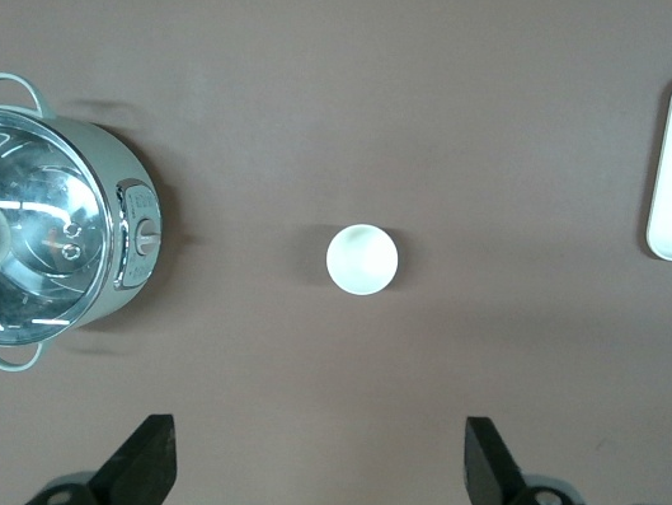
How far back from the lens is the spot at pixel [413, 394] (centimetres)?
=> 64 centimetres.
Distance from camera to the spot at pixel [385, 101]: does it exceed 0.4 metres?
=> Yes.
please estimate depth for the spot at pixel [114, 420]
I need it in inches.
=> 27 inches.
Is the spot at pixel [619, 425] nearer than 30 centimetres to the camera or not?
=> No.
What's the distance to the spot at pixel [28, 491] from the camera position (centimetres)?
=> 70 centimetres.
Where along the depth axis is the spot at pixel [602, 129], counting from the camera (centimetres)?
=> 58 centimetres.
